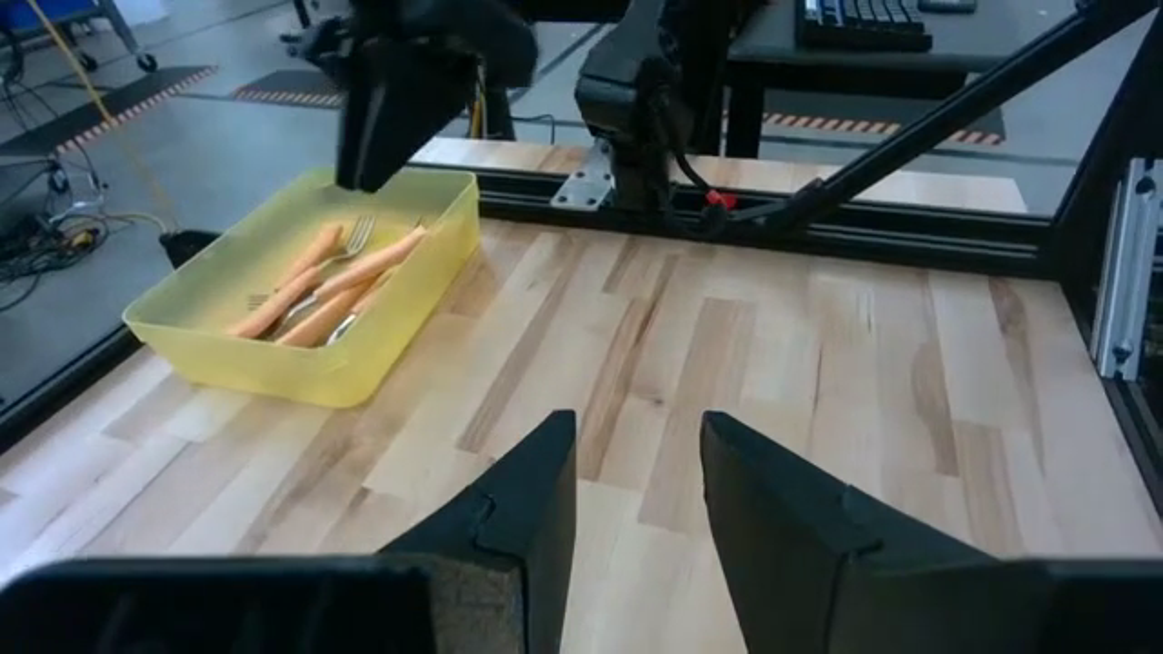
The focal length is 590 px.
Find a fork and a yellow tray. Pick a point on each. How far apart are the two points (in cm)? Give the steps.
Fork: pixel (366, 224), depth ≈ 61.9 cm
Yellow tray: pixel (215, 293), depth ≈ 49.5 cm
Gap in the image plane ≈ 11.5 cm
Depth gap = 61.9 - 49.5 = 12.4 cm
Straight-line distance = √(gap in the image plane² + depth gap²) = √(11.5² + 12.4²) = 16.9 cm
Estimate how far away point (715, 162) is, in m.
0.658
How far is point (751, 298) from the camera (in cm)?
48.7
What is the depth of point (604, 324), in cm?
47.6
